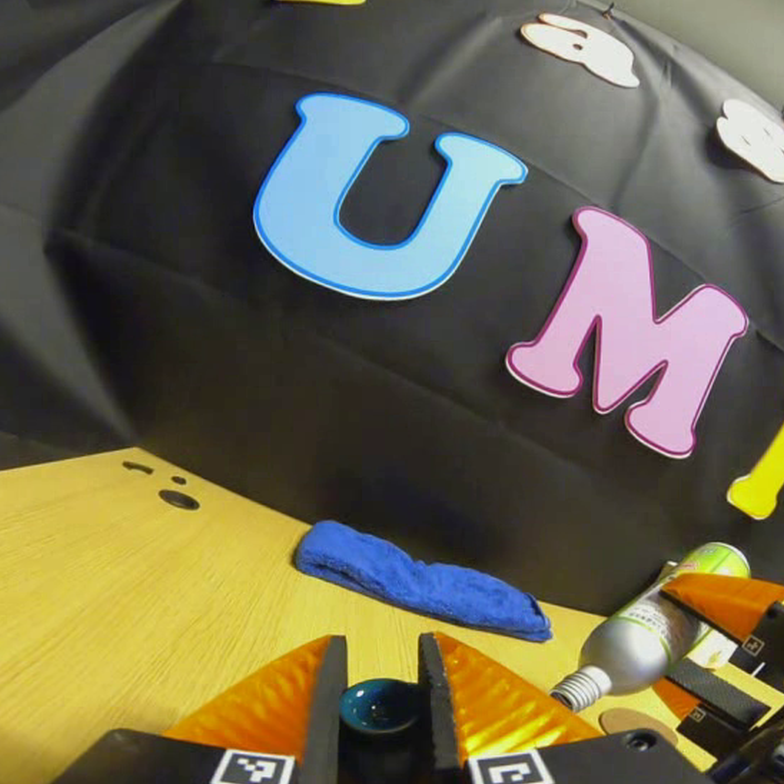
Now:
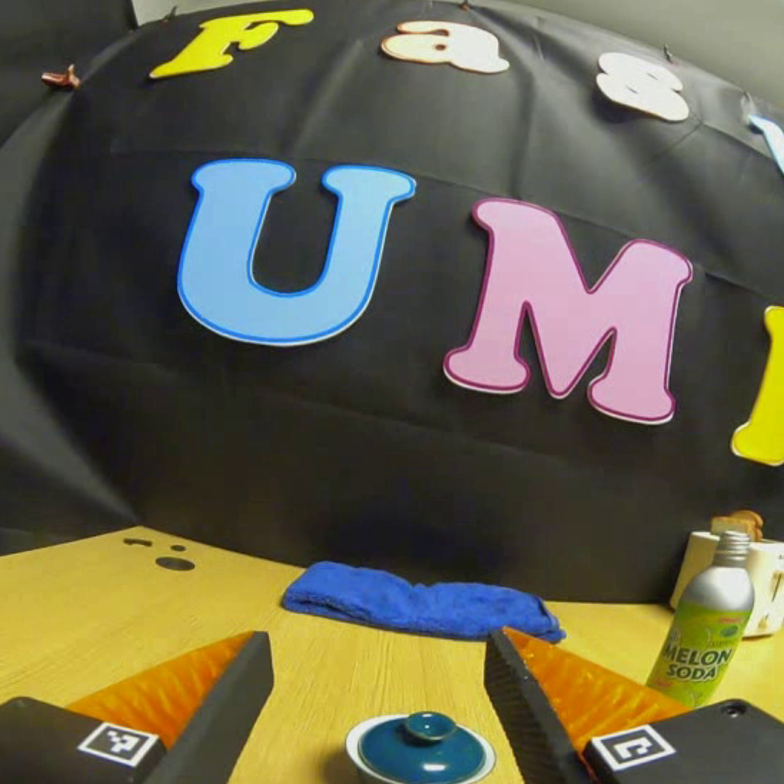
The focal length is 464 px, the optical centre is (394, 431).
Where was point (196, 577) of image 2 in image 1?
[202, 519]
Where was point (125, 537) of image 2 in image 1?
[123, 459]
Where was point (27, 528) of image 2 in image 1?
[16, 434]
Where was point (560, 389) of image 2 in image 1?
[603, 405]
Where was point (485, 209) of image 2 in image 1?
[585, 216]
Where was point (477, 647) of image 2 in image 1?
[475, 636]
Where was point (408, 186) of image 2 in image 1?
[519, 172]
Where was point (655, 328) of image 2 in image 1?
[701, 371]
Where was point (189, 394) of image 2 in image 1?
[234, 323]
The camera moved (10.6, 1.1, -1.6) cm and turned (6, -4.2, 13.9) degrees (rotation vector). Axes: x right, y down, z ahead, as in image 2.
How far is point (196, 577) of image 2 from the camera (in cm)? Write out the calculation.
Match in image 1: (202, 519)
Lens distortion: too large to triangulate
Depth ≈ 55.3 cm
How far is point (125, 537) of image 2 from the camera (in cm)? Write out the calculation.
Match in image 1: (123, 459)
Lens distortion: too large to triangulate
Depth ≈ 65.0 cm
